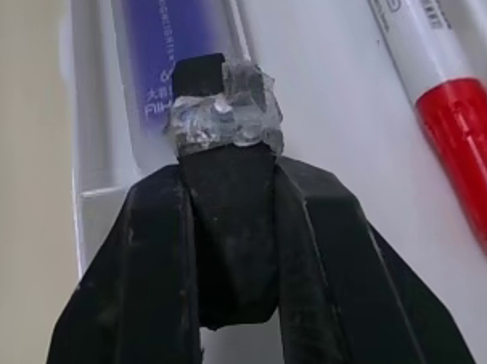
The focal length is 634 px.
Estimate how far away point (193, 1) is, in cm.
14.1
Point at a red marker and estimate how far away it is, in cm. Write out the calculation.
Pixel: (407, 5)
Edge pixels: (384, 36), (441, 10)
Size in the image = √((441 − 384)² + (36 − 10)²) = 63 px
True size ≈ 1.4 cm
Distance from the camera = focal length × true size / size in the image = 634 × 1.4 / 63 = 14.1 cm
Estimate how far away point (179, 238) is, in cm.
7.4
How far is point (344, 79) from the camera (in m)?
0.159
